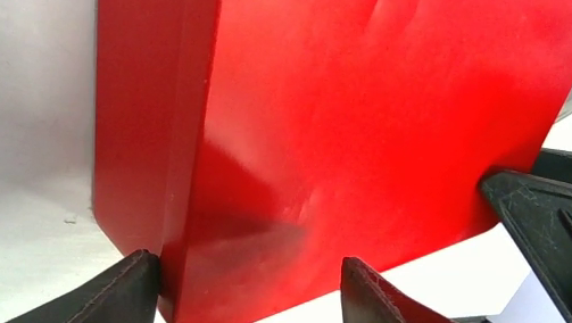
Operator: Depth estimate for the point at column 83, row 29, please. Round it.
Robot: about 15 centimeters
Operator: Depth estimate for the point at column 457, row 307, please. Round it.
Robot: about 59 centimeters
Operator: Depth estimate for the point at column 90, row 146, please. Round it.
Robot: about 17 centimeters
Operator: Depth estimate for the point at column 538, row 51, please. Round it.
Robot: about 20 centimeters
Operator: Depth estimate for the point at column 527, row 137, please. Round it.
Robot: about 24 centimeters
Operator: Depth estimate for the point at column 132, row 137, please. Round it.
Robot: about 15 centimeters
